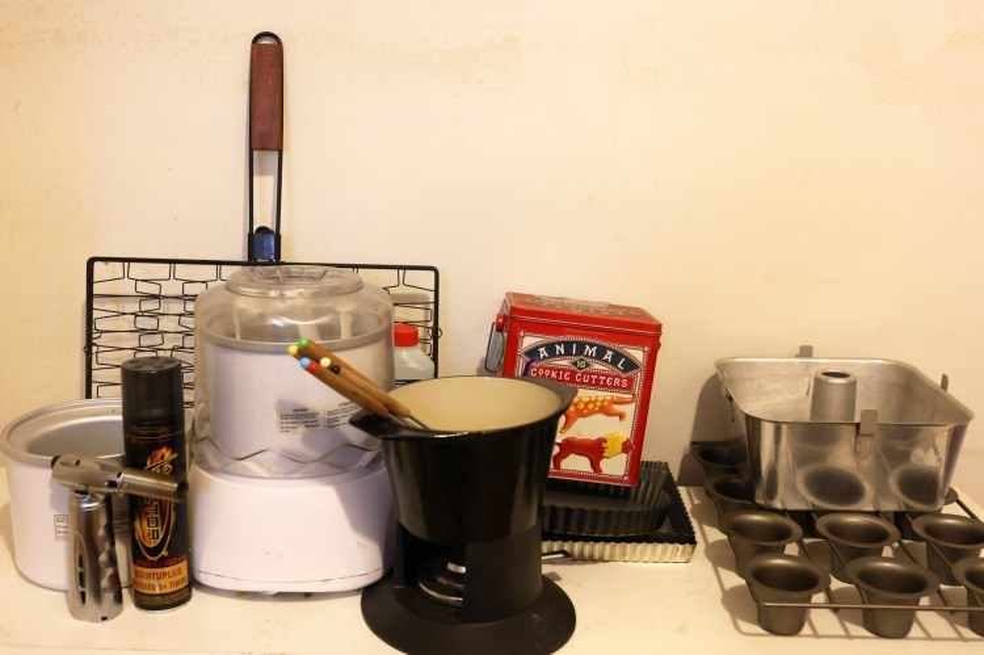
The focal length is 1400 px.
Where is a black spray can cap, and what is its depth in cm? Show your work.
Position in the image: (152, 390)
Edges: (148, 357), (156, 423)
Span in the image = √((156 − 148)² + (423 − 357)²) = 66 px
Actual span ≈ 5.4 cm
Distance from the camera = focal length × actual span / span in the image = 1400 × 5.4 / 66 = 114.5 cm
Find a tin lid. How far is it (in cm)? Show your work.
Position in the image: (581, 313)
Edges: (505, 302), (661, 323)
Span in the image = √((661 − 505)² + (323 − 302)²) = 157 px
Actual span ≈ 14.7 cm
Distance from the camera = focal length × actual span / span in the image = 1400 × 14.7 / 157 = 131.1 cm
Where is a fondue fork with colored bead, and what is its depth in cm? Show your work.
Position in the image: (350, 382)
Edges: (291, 345), (429, 428)
Span in the image = √((429 − 291)² + (428 − 345)²) = 161 px
Actual span ≈ 12.4 cm
Distance from the camera = focal length × actual span / span in the image = 1400 × 12.4 / 161 = 107.8 cm
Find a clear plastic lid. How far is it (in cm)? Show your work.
Position in the image: (293, 307)
Edges: (196, 310), (390, 307)
Span in the image = √((390 − 196)² + (310 − 307)²) = 194 px
Actual span ≈ 16.8 cm
Distance from the camera = focal length × actual span / span in the image = 1400 × 16.8 / 194 = 121.2 cm
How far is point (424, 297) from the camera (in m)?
1.413
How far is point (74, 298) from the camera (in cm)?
141.6
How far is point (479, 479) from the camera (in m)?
1.105
